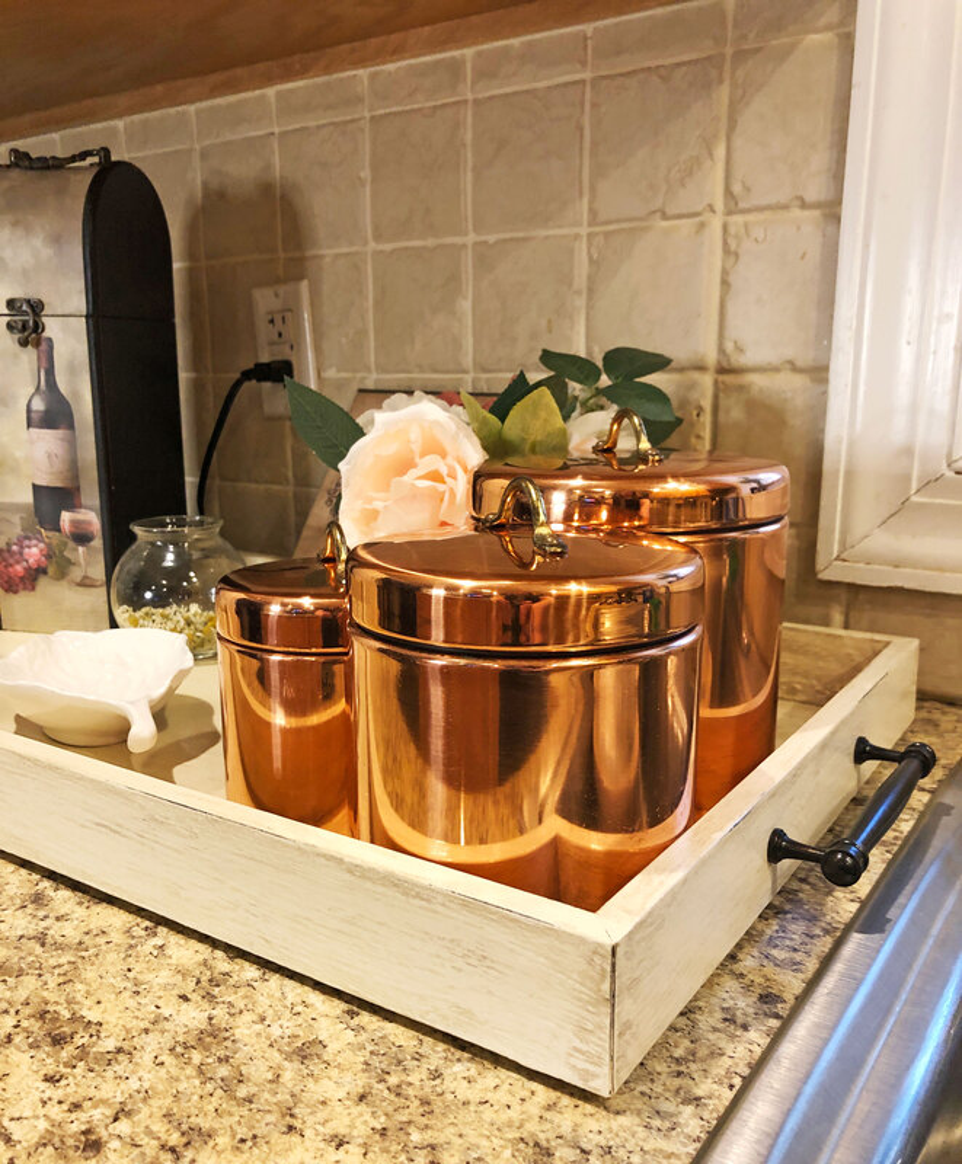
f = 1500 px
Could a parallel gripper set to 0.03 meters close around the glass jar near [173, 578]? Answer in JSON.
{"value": false}
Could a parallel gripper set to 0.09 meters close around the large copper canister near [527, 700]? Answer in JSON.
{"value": false}
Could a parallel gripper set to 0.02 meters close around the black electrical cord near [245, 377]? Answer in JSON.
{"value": true}
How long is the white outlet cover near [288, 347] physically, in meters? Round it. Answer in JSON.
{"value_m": 0.10}
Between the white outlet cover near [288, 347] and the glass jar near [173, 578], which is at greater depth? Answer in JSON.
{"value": "white outlet cover"}
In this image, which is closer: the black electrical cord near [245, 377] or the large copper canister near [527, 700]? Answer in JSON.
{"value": "large copper canister"}
